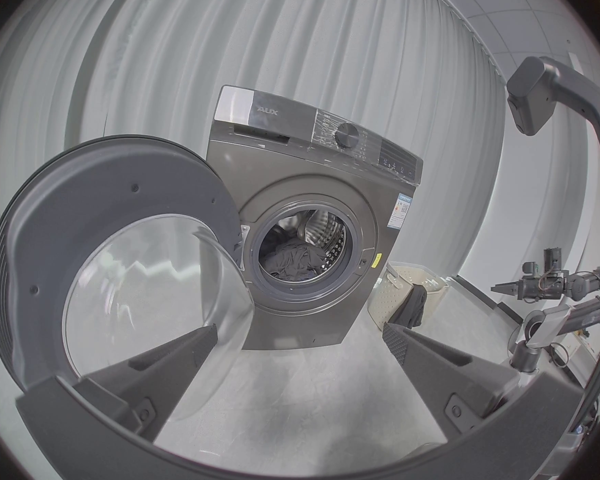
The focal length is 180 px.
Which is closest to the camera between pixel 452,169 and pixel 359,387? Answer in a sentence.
Between pixel 452,169 and pixel 359,387, the one that comes first in depth is pixel 359,387.
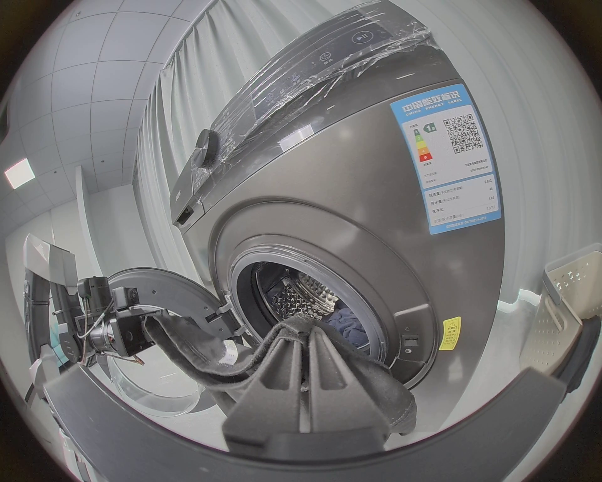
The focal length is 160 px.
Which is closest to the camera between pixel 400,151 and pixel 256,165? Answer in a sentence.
Between pixel 400,151 and pixel 256,165, the one that comes first in depth is pixel 400,151.
